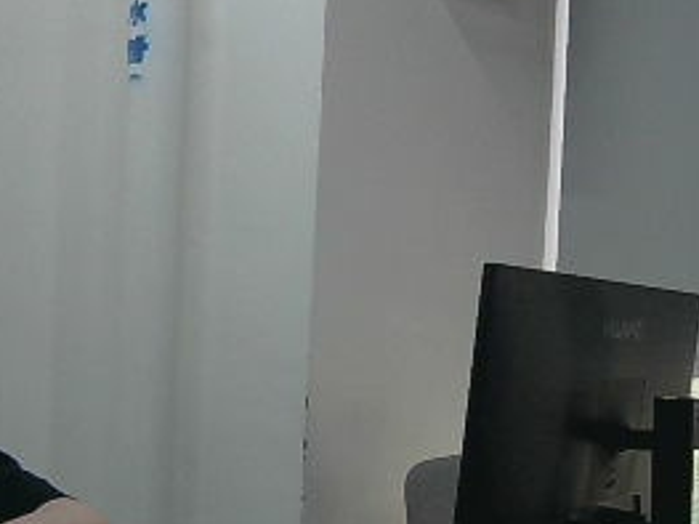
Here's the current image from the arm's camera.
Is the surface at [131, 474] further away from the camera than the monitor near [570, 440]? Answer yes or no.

Yes.

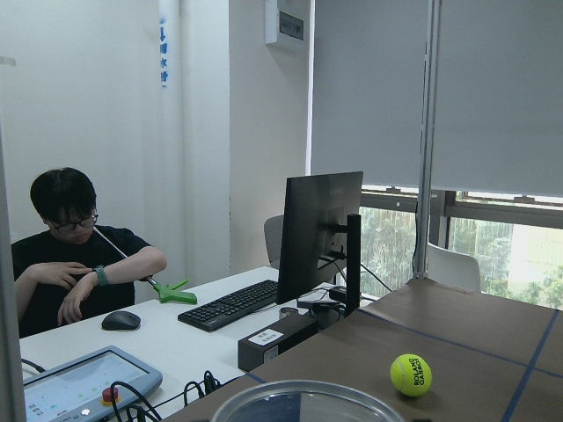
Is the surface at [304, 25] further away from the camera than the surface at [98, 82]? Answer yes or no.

Yes.

